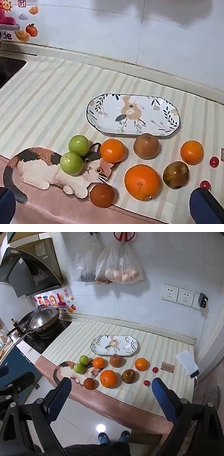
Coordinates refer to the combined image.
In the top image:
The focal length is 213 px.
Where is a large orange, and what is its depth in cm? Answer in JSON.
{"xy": [142, 181], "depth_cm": 44.1}
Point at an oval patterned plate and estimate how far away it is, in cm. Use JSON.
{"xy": [133, 115], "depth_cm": 64.1}
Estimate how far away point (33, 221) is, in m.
0.54
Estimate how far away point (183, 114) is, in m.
0.66
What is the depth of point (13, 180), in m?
0.50
